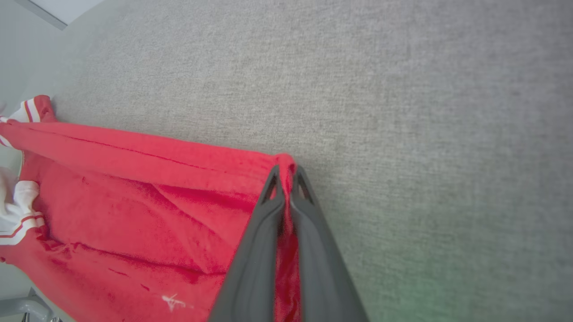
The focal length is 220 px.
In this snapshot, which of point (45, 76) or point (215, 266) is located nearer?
point (215, 266)

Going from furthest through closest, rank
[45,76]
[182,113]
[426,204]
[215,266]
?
[45,76] → [182,113] → [215,266] → [426,204]

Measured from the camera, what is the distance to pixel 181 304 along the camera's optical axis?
120 mm

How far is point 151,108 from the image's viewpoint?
18.6 centimetres

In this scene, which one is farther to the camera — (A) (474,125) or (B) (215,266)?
(B) (215,266)

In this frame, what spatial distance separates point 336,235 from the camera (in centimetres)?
10.5

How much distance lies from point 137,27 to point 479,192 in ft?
1.164

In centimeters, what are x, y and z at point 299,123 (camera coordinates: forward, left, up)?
(12.7, -0.8, 2.0)

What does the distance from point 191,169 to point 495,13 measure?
190mm

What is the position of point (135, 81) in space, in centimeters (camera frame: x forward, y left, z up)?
(21.1, 14.8, 7.4)

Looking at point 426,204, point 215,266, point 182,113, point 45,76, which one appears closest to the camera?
point 426,204

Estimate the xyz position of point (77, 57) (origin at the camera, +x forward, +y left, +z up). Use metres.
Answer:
(0.311, 0.311, 0.149)

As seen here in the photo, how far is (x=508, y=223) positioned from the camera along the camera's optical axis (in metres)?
0.083

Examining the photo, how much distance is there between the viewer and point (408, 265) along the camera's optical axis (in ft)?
0.303

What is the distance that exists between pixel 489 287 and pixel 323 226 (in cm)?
7.4

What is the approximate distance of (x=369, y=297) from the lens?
95 millimetres

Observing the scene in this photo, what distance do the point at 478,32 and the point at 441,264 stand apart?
116 mm

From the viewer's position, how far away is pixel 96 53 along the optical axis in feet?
0.922

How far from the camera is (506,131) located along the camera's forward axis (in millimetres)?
91

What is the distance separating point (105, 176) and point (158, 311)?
114 millimetres

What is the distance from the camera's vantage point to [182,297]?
0.120 meters

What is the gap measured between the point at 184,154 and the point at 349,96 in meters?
0.108
